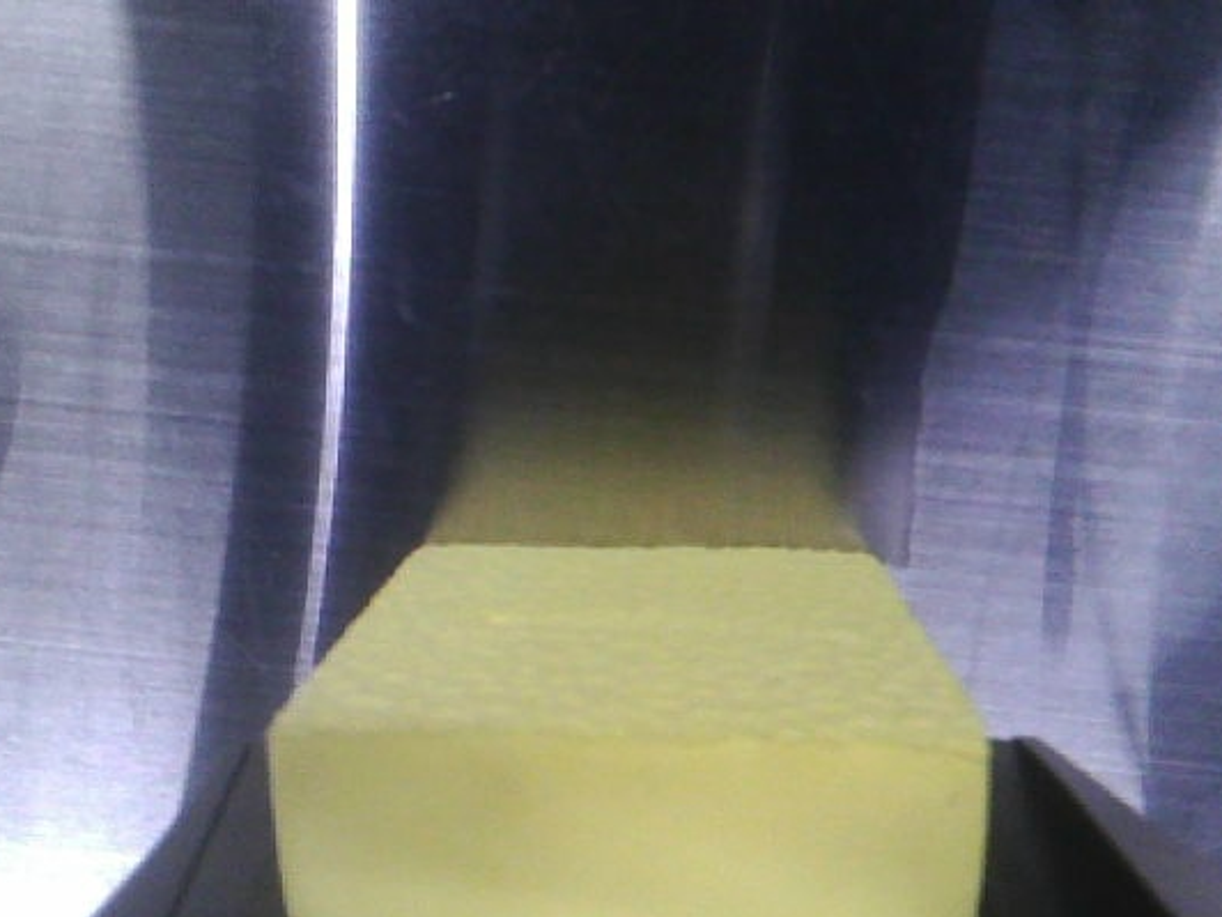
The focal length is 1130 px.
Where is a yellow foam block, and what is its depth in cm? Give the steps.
Location: (628, 814)
Opposite edges: (279, 823), (984, 823)
Apparent span = 984 − 279 = 705 px
True span ≈ 5.0 cm
Distance = focal length × true span ÷ apparent span = 1130 × 5.0 ÷ 705 = 8.0 cm
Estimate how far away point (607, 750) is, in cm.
8.0
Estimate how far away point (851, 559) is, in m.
0.144
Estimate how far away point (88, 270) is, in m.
0.147
